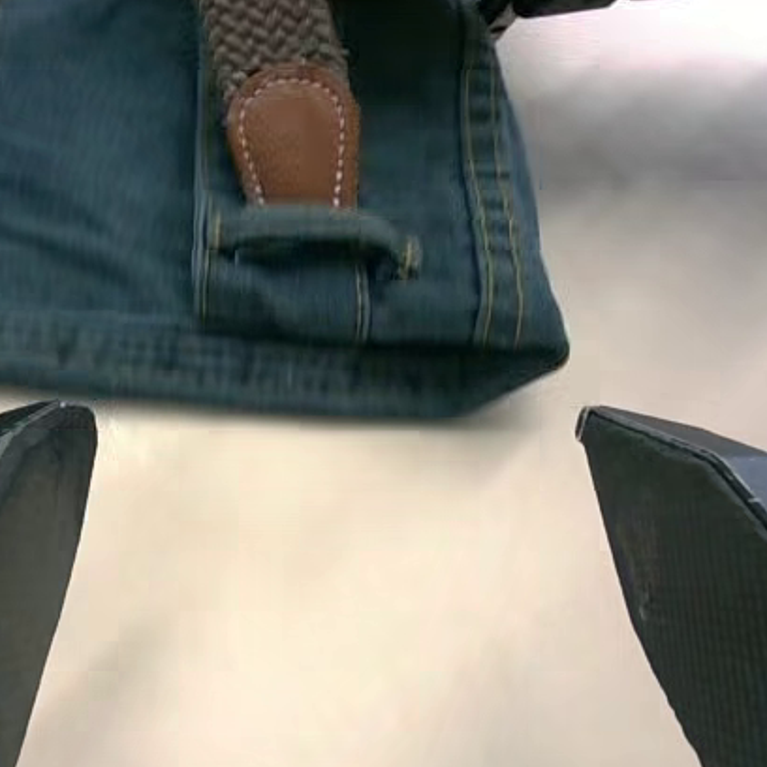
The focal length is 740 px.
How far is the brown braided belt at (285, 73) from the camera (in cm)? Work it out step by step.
Actual span ≈ 3.0 cm
Edge pixels: (220, 89), (344, 60)
Apparent span = sqrt((344 - 220)^2 + (89 - 60)^2) = 127 px
Distance from the camera = focal length * actual span / apparent span = 740 * 3.0 / 127 = 17.5 cm
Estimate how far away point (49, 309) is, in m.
0.178
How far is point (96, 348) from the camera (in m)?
0.173
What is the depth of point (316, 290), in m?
0.164
